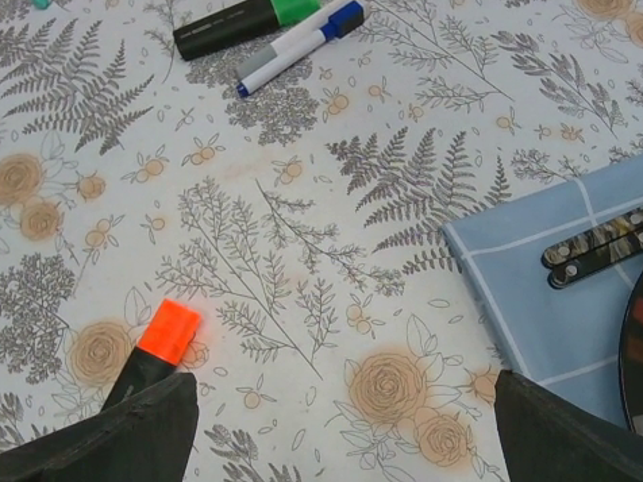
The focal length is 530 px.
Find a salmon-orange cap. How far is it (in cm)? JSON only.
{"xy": [170, 331], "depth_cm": 30.1}
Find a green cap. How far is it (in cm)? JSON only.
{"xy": [288, 11], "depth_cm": 36.7}
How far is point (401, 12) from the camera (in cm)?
37.5
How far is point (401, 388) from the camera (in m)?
0.296
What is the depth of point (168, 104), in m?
0.366
